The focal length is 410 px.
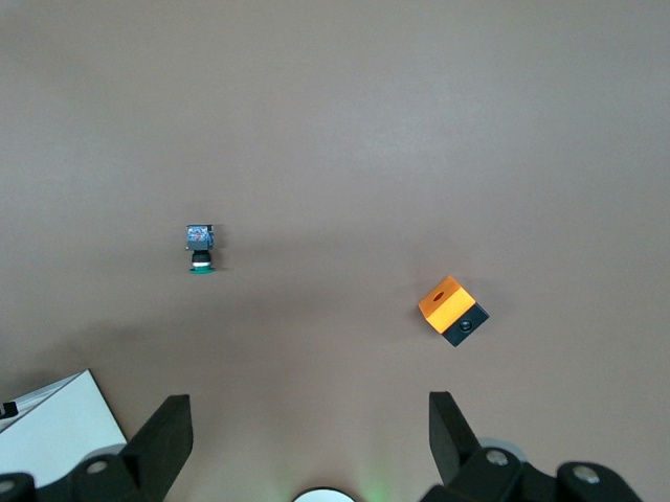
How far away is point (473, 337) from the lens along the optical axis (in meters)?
0.684

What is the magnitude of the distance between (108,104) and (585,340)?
2.856ft

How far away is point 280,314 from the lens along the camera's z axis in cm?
68.7

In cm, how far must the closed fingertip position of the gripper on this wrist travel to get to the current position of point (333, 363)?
55.3

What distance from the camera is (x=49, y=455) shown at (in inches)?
22.78

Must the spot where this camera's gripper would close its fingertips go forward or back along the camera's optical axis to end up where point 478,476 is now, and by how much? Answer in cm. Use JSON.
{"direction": "back", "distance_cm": 6.6}

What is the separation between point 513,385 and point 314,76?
0.609m

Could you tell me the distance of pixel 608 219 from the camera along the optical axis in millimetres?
640

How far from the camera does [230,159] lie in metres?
0.643

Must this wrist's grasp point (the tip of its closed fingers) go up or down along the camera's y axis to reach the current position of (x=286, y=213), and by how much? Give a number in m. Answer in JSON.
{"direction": "up", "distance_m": 0.122}

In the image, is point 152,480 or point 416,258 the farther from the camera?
point 416,258

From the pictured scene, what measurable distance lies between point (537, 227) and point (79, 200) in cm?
74.8

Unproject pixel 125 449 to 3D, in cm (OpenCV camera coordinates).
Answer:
(-6.0, 5.6, 11.4)

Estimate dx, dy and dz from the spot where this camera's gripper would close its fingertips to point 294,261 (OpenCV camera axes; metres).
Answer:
(-0.060, -0.044, 0.506)

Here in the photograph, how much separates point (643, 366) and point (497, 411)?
0.255 metres

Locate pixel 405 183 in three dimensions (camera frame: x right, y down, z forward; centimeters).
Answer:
(10.8, -10.9, 64.1)

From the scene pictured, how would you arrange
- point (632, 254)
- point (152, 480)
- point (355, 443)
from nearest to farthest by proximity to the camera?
point (152, 480), point (632, 254), point (355, 443)

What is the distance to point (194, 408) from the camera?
725 millimetres

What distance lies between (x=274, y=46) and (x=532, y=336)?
625 millimetres

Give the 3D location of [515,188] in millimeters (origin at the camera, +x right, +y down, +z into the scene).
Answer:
(281, -101, 637)

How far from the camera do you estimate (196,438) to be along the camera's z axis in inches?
28.97

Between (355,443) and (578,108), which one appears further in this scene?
(355,443)

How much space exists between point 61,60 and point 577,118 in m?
0.801

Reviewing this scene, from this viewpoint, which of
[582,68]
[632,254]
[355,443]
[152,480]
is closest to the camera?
[152,480]

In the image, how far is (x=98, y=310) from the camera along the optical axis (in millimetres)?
695

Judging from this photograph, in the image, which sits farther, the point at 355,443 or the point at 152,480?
the point at 355,443

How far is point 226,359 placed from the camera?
2.312ft
